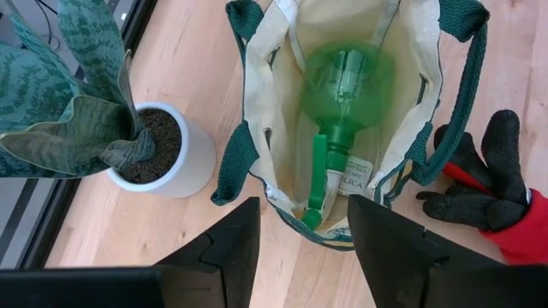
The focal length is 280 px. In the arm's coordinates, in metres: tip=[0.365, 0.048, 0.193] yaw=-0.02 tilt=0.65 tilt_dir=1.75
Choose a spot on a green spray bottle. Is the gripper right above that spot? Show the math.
Green spray bottle: pixel (344, 81)
Going straight down, the gripper lands at: (314, 226)
Error right in the image ≈ 0.034 m
Error up in the image ≈ 0.125 m
Image right, in the arm's axes = (cos(yaw), sin(yaw)) = (cos(-0.02), sin(-0.02)) = (1.000, -0.020)
Image up, in the arm's axes = (-sin(yaw), cos(yaw)) = (0.020, 1.000)
Move = error right · image right + error up · image up = 0.034 · (1.000, -0.020) + 0.125 · (0.020, 1.000) = (0.037, 0.124) m
Target = tip + move = (0.365, 0.048) + (0.037, 0.124) = (0.402, 0.172) m
Distance to move = √(0.037² + 0.124²) = 0.129 m
Lined up (within 0.02 m)? 0.129 ≥ 0.02, so no
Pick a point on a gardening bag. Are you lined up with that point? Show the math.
Gardening bag: pixel (256, 128)
Going straight down, the gripper lands at: (314, 226)
Error right in the image ≈ -0.033 m
Error up in the image ≈ 0.058 m
Image right, in the arm's axes = (cos(yaw), sin(yaw)) = (cos(-0.02), sin(-0.02)) = (1.000, -0.020)
Image up, in the arm's axes = (-sin(yaw), cos(yaw)) = (0.020, 1.000)
Move = error right · image right + error up · image up = -0.033 · (1.000, -0.020) + 0.058 · (0.020, 1.000) = (-0.032, 0.059) m
Target = tip + move = (0.365, 0.048) + (-0.032, 0.059) = (0.333, 0.107) m
Distance to move = √((-0.032)² + 0.059²) = 0.067 m
Lined up (within 0.02 m)? 0.067 ≥ 0.02, so no
